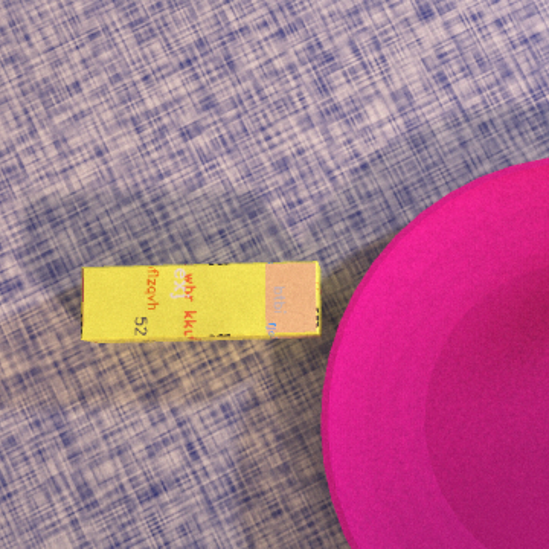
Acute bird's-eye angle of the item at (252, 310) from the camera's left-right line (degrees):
1
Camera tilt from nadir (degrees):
9
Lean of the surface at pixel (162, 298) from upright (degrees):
90
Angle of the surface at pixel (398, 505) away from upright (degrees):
69
